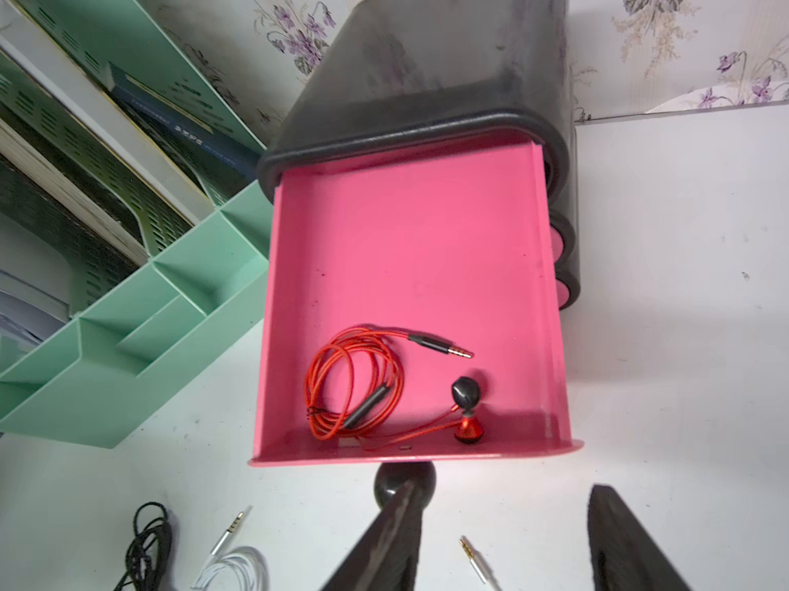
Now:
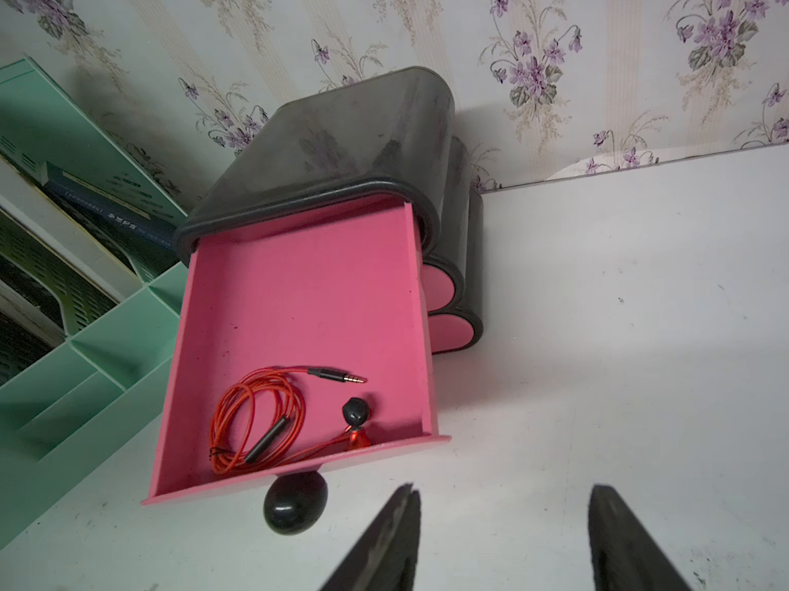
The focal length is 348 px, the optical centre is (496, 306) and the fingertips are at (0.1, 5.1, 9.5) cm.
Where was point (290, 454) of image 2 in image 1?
[391, 427]
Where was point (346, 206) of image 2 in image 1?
[452, 142]
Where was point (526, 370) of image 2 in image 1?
[626, 345]
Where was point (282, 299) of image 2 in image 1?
[373, 248]
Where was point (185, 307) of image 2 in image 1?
[273, 249]
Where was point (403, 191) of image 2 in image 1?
[535, 128]
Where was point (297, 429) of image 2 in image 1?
[397, 398]
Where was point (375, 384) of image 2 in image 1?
[484, 361]
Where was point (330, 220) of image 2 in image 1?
[427, 156]
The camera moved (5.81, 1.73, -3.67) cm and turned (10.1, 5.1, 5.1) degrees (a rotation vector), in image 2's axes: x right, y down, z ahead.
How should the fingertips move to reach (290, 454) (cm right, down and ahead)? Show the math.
In image 1: (391, 427)
Lens distortion: small
Corrected for the turn = (391, 427) rotated by (-10.1, -5.1, -5.1) degrees = (361, 518)
Parallax in x = 361 - 290 = 71 px
Pixels from centre = 361 - 496 = -135 px
Depth = (focal length * move right - pixels from centre * move ahead) / parallax = (348 * 5.81 - (-135) * (-3.67)) / 71 = (2021.88 - 495.45) / 71 = 1526.43 / 71 = 21.5 cm
Right of the camera ~ -12.9 cm
Down from the camera ~ 8.5 cm
From the fingertips = (right, down, depth) - fingertips = (-12.9, 8.5, 21.5) - (0.1, 5.1, 9.5) = (-13.0, 3.4, 12.0) cm
Between the fingers? no
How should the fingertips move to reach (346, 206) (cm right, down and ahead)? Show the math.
In image 1: (452, 142)
Lens distortion: small
Corrected for the turn = (452, 142) rotated by (-10.1, -5.1, -5.1) degrees = (413, 215)
Parallax in x = 413 - 346 = 67 px
Pixels from centre = 413 - 496 = -83 px
Depth = (focal length * move right - pixels from centre * move ahead) / parallax = (348 * 5.81 - (-83) * (-3.67)) / 67 = (2021.88 - 304.61) / 67 = 1717.27 / 67 = 25.6 cm
Right of the camera ~ -11.1 cm
Down from the camera ~ -7.0 cm
From the fingertips = (right, down, depth) - fingertips = (-11.1, -7.0, 25.6) - (0.1, 5.1, 9.5) = (-11.2, -12.1, 16.1) cm
Between the fingers? no
